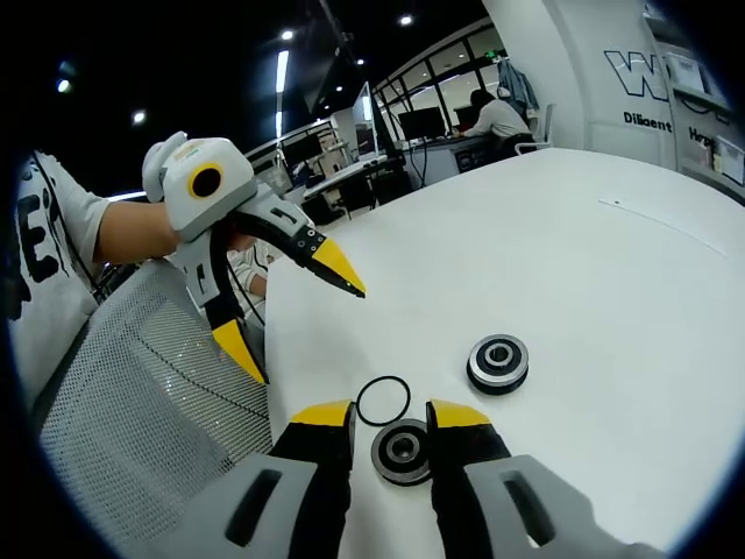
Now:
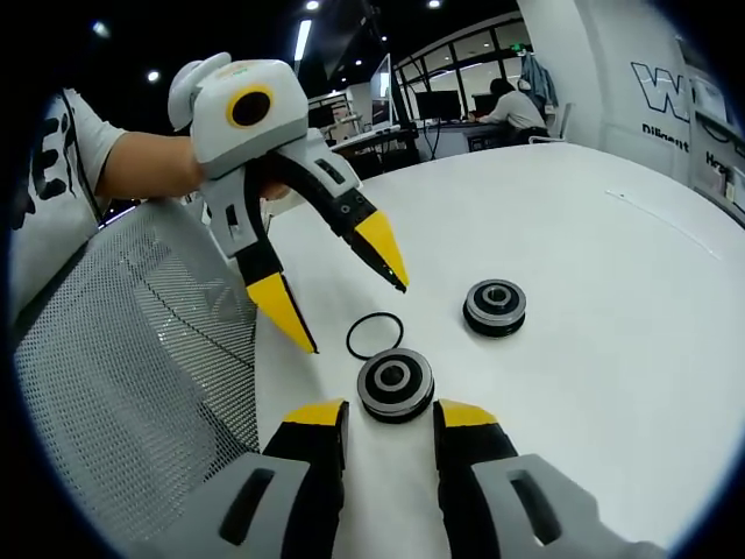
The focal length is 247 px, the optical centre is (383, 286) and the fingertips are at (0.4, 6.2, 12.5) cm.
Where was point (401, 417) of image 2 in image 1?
[412, 482]
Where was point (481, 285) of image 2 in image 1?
[483, 343]
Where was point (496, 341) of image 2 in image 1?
[500, 397]
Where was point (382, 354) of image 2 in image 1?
[393, 424]
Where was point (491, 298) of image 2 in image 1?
[494, 358]
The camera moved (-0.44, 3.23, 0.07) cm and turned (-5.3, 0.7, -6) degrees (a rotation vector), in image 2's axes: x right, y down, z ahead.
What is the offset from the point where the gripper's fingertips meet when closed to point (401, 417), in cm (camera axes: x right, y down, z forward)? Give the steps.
In image 1: (412, 482)
Lens distortion: too large to triangulate
Depth by eye ≈ 11.6 cm
Right of the camera ≈ 1.0 cm
Down from the camera ≈ 6.9 cm
From the fingertips = (right, down, depth) − fingertips = (1.0, 6.9, 11.6) − (0.4, 6.2, 12.5) = (0.6, 0.7, -0.9) cm
Would the fingertips close on that exact spot? yes
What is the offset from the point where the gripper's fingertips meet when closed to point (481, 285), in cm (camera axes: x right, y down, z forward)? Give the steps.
In image 1: (483, 343)
Lens distortion: too large to triangulate
Depth by eye ≈ 16.3 cm
Right of the camera ≈ 6.8 cm
Down from the camera ≈ 0.0 cm
From the fingertips = (right, down, depth) − fingertips = (6.8, 0.0, 16.3) − (0.4, 6.2, 12.5) = (6.4, -6.2, 3.8) cm
Would the fingertips close on that exact spot? no
